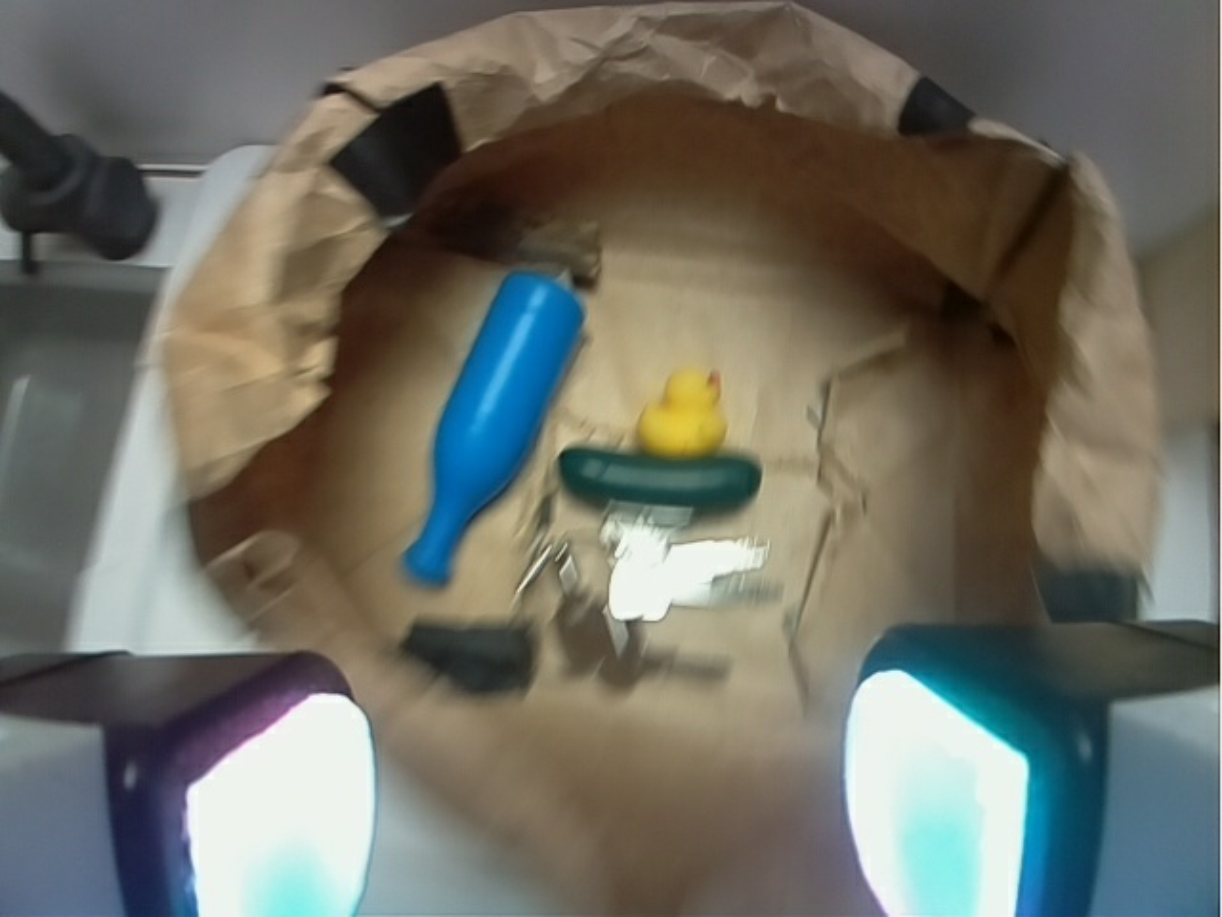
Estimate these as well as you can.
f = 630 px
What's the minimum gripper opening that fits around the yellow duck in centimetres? 2.9
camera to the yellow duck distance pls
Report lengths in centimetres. 22.3
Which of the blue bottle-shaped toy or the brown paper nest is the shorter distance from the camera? brown paper nest
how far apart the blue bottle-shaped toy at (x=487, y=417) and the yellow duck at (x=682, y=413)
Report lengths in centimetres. 6.8
